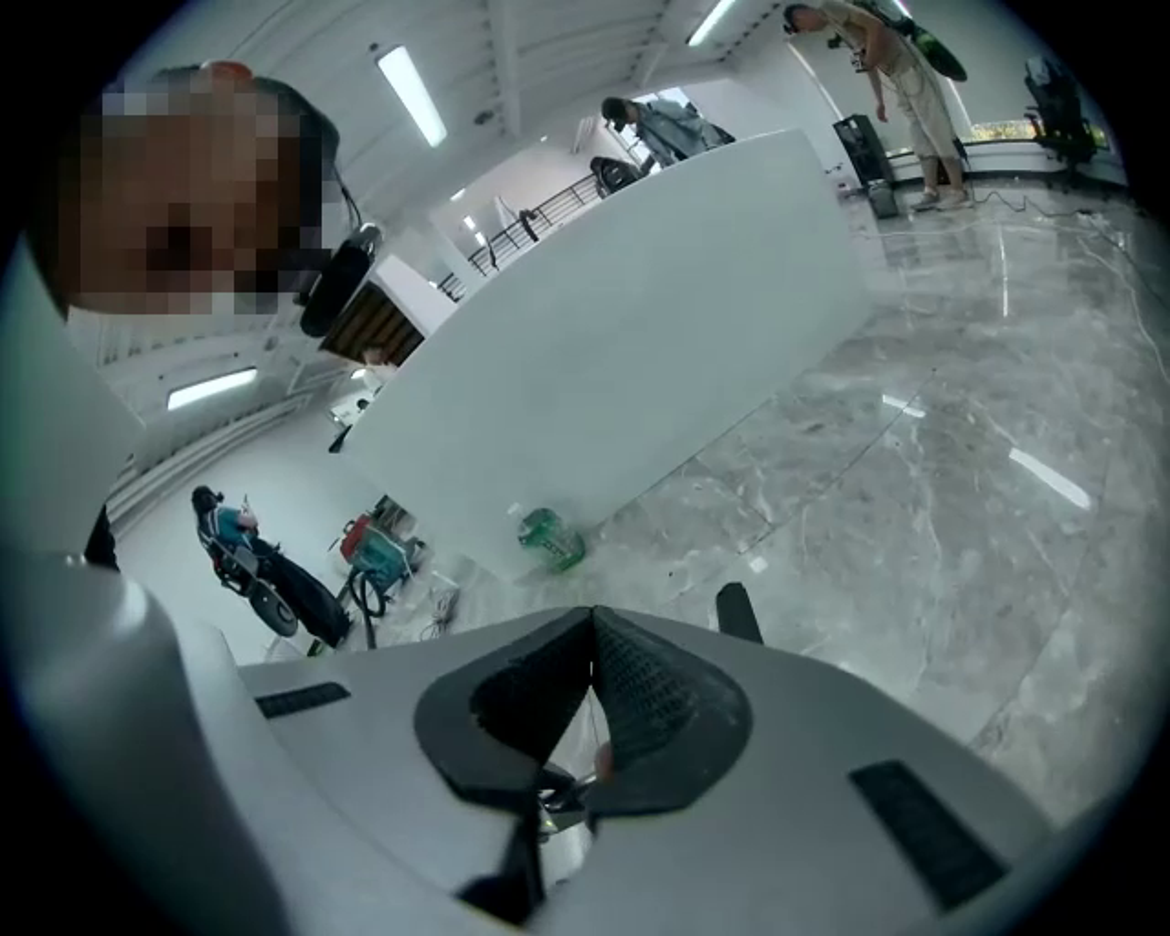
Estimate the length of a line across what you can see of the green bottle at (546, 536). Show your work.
Actual span ≈ 16.2 cm
Endpoints: (525, 518), (577, 562)
Span in pixels = √((577 - 525)² + (562 - 518)²) = 68 px
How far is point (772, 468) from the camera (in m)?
0.488
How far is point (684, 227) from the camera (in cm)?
41.7
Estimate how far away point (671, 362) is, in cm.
54.2
